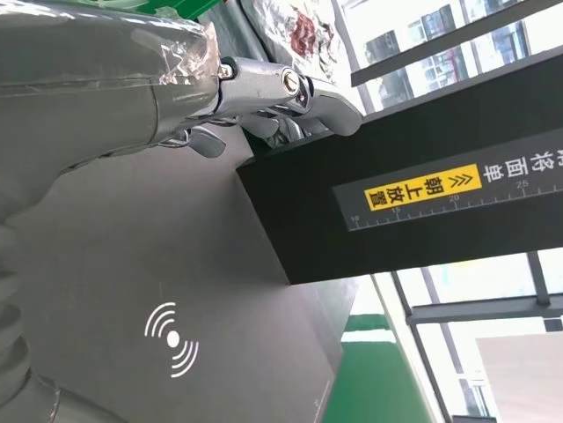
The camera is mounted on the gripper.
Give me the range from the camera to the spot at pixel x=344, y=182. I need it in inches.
14.4 inches
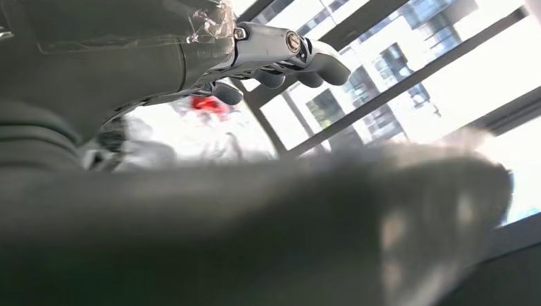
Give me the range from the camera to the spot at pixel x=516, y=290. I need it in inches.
11.3 inches
